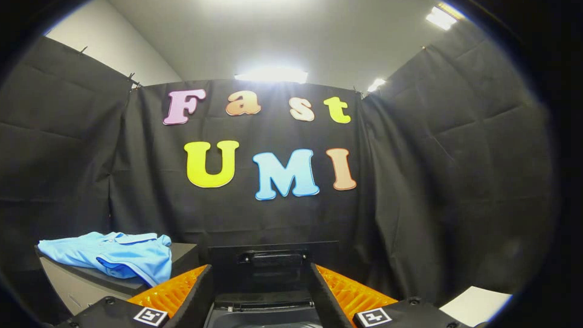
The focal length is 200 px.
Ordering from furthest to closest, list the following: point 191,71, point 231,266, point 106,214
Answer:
point 191,71 > point 106,214 > point 231,266

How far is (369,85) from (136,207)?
3586mm

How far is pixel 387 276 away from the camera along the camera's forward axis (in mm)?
794

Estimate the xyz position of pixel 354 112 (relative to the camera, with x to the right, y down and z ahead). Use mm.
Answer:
(495, -475, 1457)

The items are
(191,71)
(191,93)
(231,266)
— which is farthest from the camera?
(191,71)

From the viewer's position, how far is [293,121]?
1.307 meters

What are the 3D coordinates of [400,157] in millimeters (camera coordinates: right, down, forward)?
(660, -63, 1068)

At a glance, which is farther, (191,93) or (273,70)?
(273,70)

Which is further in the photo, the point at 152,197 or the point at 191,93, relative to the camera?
the point at 191,93

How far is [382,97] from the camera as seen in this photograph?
1.310 meters

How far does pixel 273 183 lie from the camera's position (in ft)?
3.779

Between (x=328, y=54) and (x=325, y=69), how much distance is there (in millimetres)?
343

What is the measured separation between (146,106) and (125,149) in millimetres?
407

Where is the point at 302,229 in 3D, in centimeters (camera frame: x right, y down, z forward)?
(7.4, 43.3, 108.8)

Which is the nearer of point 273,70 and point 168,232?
point 168,232

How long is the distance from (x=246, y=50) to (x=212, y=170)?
2292mm

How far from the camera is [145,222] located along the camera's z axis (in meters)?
0.872

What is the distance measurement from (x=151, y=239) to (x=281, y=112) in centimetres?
116.1

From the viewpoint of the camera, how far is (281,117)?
1304 millimetres

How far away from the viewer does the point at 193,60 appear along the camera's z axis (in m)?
2.379

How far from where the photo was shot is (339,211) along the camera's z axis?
116.5cm

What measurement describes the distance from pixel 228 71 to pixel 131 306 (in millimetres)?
3386

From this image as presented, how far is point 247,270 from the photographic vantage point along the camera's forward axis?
0.435 metres
